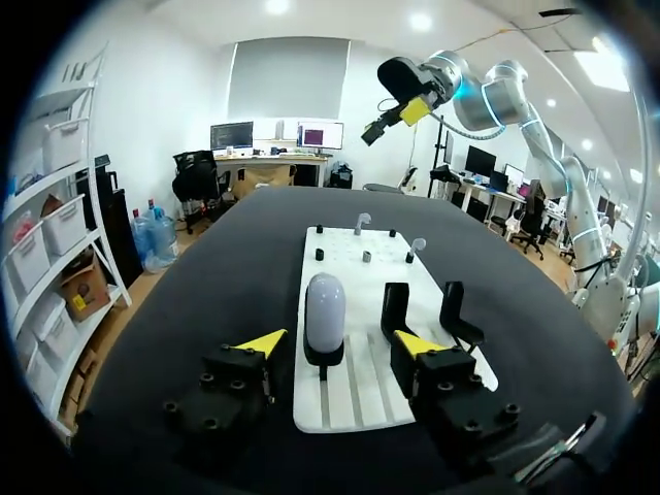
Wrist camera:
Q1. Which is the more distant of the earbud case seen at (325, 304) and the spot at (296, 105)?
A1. the spot at (296, 105)

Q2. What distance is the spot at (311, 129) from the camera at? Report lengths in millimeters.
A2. 2354 millimeters

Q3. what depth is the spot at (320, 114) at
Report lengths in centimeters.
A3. 237.8 centimeters

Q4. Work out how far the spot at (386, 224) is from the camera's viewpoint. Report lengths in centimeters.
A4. 42.5 centimeters

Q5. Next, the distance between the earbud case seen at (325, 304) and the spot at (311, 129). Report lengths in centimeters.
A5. 272.9 centimeters

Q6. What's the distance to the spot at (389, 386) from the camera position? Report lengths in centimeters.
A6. 12.7 centimeters

